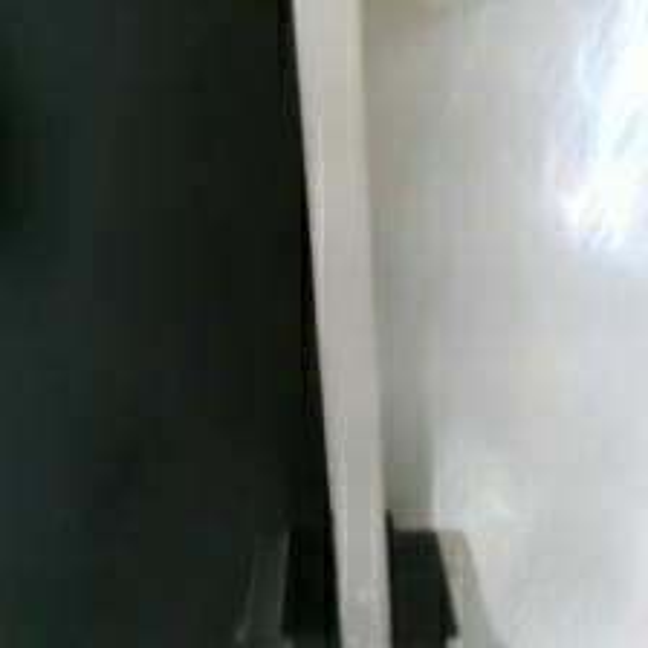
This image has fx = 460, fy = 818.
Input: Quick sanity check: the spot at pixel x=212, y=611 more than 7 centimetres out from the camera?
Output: yes
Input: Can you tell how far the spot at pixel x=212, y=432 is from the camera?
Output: Roughly 10.7 centimetres from the viewpoint.
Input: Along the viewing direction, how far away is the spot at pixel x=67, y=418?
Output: Around 10.4 centimetres.
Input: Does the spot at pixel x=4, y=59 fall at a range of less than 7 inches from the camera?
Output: yes
